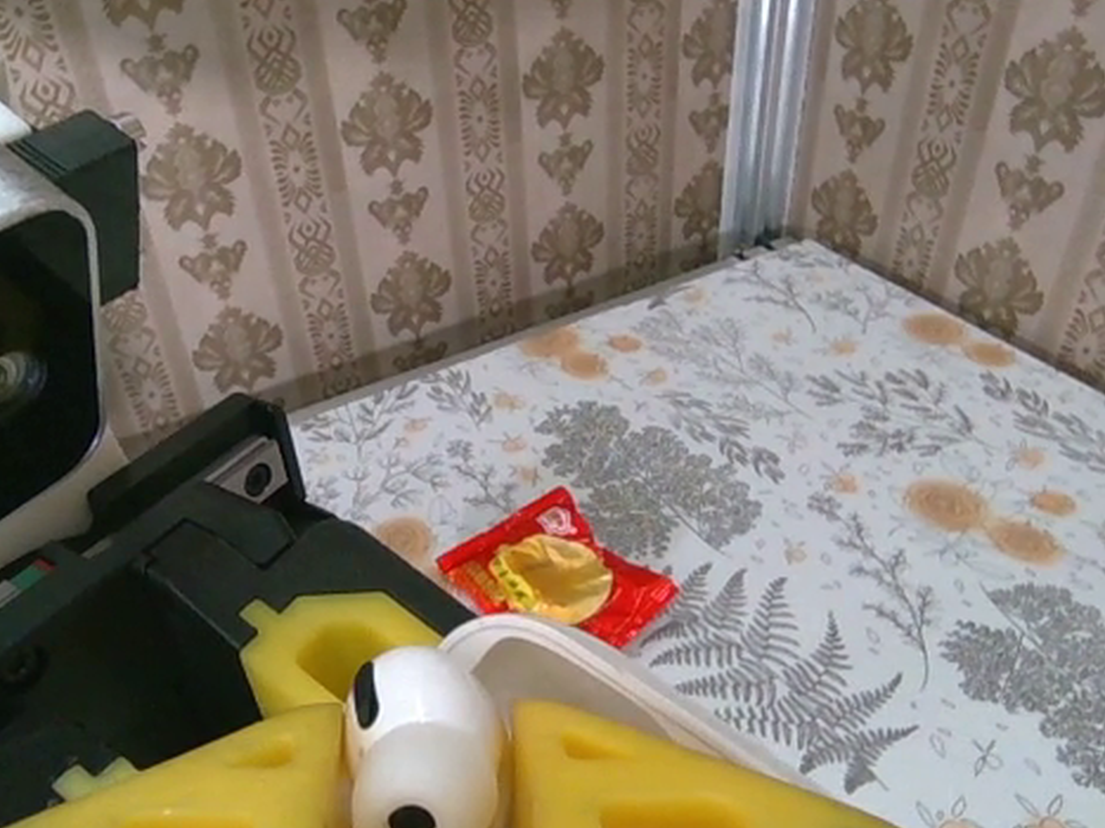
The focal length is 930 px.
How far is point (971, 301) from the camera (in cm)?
66.2
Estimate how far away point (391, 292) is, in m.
0.723
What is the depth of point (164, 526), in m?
0.128
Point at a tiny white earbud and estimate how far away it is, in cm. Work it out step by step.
Location: (422, 720)
Endpoints: (349, 766), (498, 766)
Apparent span = 498 - 349 = 149 px
True span ~ 1.3 cm
Depth = focal length * true span / apparent span = 930 * 1.3 / 149 = 8.1 cm
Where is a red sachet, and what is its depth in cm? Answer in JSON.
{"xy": [543, 566], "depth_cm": 48.7}
